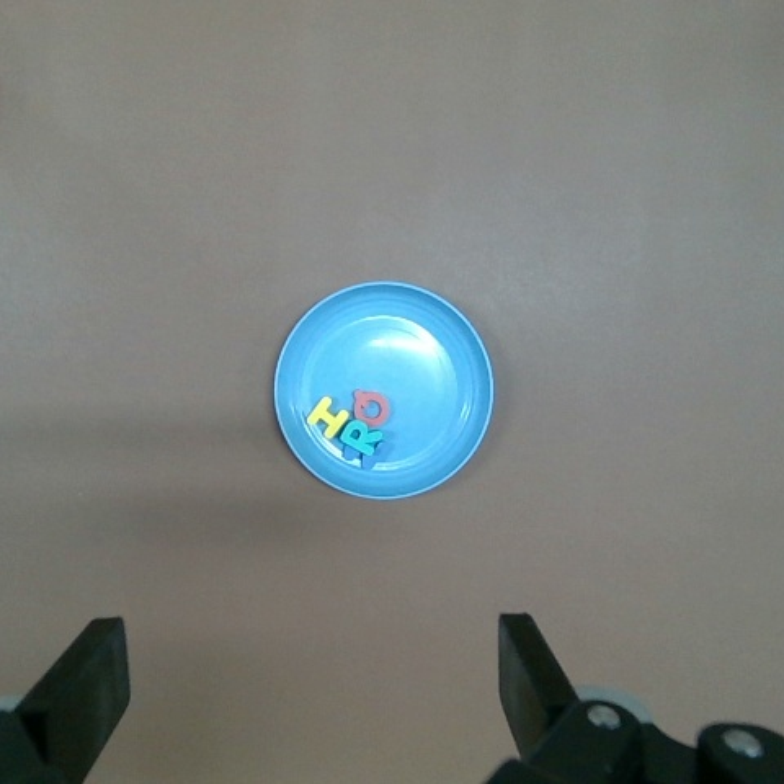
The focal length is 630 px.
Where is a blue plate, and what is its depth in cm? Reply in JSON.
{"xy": [383, 387], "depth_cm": 58.9}
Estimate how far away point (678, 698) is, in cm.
61.1
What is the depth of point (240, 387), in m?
0.600
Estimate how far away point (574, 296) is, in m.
0.582
